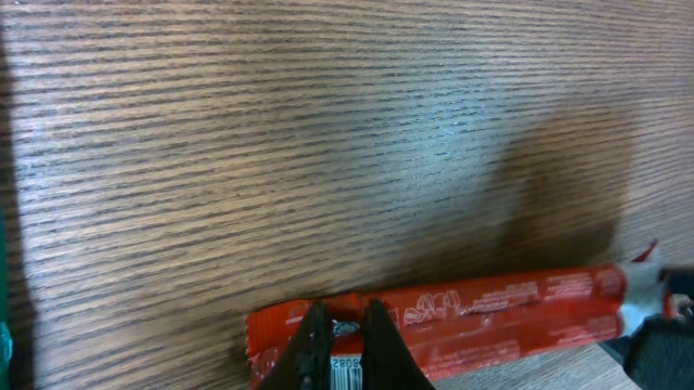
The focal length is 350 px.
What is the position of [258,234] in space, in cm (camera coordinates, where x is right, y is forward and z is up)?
(-2.3, 9.1, -1.0)

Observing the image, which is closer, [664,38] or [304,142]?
[304,142]

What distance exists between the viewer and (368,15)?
94mm

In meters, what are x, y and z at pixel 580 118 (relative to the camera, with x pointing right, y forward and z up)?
(0.092, 0.137, 0.030)

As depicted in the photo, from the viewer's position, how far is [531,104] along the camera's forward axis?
0.12m

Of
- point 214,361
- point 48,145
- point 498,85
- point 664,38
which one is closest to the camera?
point 48,145

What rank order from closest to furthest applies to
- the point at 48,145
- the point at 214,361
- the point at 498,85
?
the point at 48,145, the point at 214,361, the point at 498,85

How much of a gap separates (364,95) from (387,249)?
4.6 centimetres

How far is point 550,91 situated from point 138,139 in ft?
0.43

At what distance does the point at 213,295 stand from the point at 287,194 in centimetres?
3.2

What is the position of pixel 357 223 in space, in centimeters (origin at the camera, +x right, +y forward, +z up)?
(0.3, 10.3, -0.8)

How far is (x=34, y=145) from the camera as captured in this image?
0.07 metres

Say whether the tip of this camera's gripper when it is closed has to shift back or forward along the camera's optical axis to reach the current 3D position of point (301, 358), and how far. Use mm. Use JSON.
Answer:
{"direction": "back", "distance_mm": 32}

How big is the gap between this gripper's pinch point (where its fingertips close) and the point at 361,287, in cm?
1.4

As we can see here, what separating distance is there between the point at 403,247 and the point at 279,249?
4.0 cm

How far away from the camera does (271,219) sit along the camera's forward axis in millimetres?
92

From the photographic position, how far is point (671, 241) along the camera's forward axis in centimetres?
18.2

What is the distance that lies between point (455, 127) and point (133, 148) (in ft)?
0.29

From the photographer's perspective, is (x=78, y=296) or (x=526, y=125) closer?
(x=78, y=296)

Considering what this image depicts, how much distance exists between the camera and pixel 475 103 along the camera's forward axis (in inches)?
4.48

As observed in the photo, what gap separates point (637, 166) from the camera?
158mm

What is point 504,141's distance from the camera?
0.400 ft

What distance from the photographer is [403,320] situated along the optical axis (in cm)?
10.3

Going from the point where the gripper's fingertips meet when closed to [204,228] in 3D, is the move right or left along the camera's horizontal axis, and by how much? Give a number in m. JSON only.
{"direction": "left", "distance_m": 0.034}

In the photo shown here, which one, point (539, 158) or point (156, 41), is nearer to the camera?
point (156, 41)

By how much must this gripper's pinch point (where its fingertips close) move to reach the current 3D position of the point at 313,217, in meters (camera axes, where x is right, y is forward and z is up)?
(-0.008, 0.002, 0.028)

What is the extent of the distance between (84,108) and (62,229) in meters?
0.03
